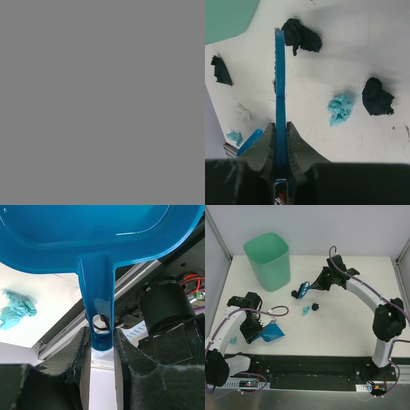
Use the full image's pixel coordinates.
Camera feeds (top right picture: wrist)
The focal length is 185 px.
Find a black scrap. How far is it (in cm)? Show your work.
Pixel: (221, 71)
Opposite edges: (214, 55), (225, 83)
Apparent size = √((225 - 214)² + (83 - 55)²) = 30 px
Physical size ≈ 7.8 cm
Depth = focal length · physical size / apparent size = 185 · 7.8 / 30 = 48.1 cm
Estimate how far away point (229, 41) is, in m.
0.436
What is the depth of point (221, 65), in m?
0.488
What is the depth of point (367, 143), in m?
0.286
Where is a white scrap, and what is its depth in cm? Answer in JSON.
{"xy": [242, 113], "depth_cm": 51.7}
